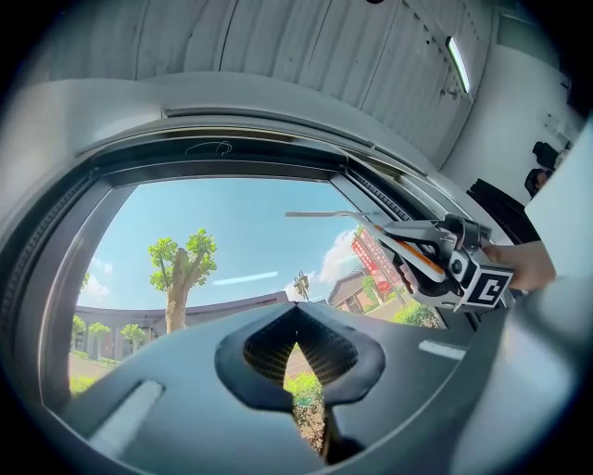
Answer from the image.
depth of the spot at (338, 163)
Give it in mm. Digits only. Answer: 425
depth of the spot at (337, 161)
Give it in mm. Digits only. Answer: 423
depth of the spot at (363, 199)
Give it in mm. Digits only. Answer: 375
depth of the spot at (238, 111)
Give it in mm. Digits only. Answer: 665
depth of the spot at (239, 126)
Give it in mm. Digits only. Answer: 241
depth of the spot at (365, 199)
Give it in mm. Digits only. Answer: 370
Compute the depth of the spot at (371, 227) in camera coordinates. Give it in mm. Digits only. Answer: 206
